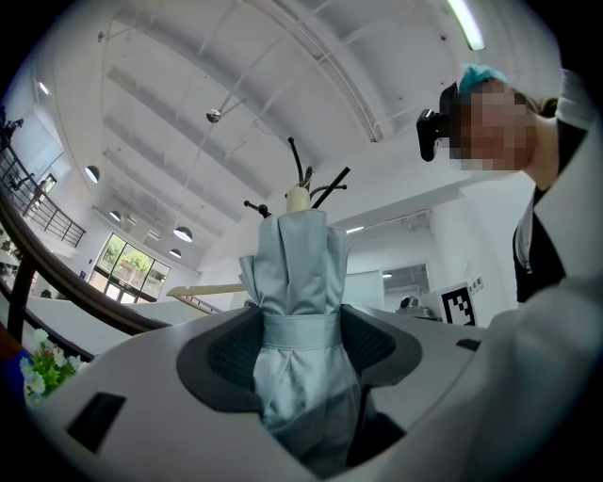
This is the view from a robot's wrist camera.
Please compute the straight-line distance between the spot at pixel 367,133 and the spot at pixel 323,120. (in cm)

66.6 centimeters.

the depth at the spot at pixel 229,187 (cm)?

323.2 centimeters.

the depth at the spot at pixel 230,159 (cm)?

261.3 centimeters.

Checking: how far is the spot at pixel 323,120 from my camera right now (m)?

1.732 meters.

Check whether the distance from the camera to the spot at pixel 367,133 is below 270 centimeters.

Yes.

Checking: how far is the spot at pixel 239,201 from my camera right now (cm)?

364.0 centimeters.

